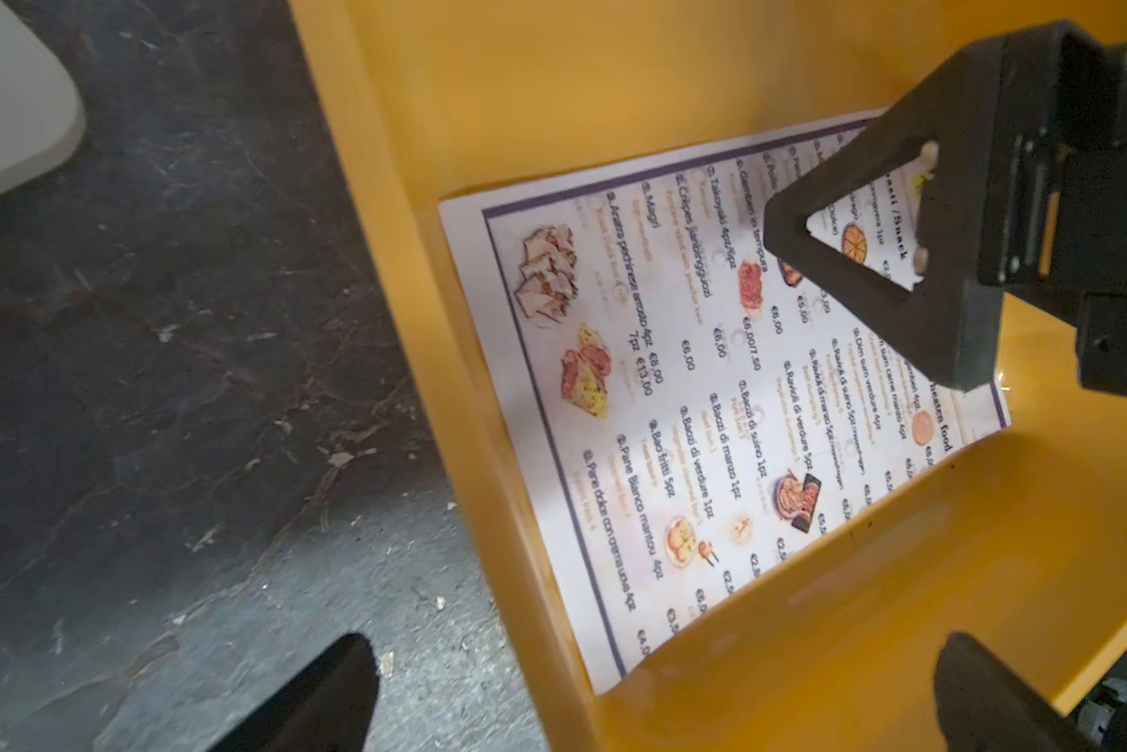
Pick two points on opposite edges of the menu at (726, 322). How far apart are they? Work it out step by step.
Actual size: about 13.7 cm
Edge pixels: (671, 152), (799, 549)
Apparent size = sqrt((799 - 671)^2 + (549 - 152)^2) = 417 px
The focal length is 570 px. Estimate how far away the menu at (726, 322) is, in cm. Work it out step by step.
Distance = focal length * actual size / apparent size = 570 * 13.7 / 417 = 18.7 cm
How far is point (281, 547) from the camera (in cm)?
14.8
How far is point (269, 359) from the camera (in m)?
0.147
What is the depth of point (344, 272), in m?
0.154
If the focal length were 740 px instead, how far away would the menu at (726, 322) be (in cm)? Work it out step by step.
Distance = focal length * actual size / apparent size = 740 * 13.7 / 417 = 24.3 cm
